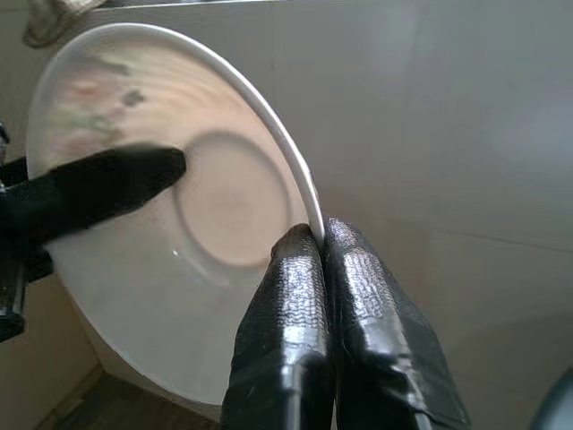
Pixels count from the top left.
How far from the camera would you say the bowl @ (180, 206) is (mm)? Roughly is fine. 184 mm
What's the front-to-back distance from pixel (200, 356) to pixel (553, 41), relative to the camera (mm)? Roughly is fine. 128 mm
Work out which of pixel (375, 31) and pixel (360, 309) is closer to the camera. pixel (360, 309)
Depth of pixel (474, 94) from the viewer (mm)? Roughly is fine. 332 mm
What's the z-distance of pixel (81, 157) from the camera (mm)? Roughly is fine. 158 mm
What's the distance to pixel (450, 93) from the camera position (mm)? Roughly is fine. 339 mm
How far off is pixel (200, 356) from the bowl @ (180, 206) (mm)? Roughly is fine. 73 mm
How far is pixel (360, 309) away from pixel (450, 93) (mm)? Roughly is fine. 335 mm
